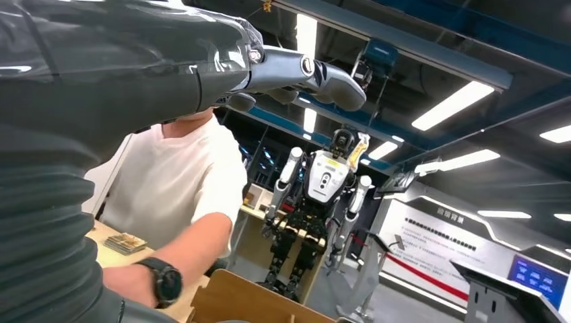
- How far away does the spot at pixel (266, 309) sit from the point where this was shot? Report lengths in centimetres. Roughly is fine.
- 31 cm
